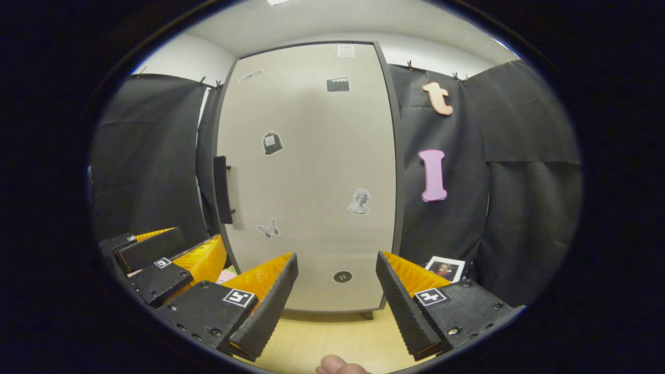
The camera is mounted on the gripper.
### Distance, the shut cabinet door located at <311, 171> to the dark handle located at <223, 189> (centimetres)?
18.1 cm.

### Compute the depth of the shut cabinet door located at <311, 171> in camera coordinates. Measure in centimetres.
29.2 cm.

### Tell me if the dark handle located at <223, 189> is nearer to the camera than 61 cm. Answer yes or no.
Yes.

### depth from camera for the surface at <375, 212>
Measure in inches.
11.6 in.

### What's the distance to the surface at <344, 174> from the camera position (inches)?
11.3 in.

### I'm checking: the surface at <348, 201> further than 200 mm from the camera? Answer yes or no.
Yes.

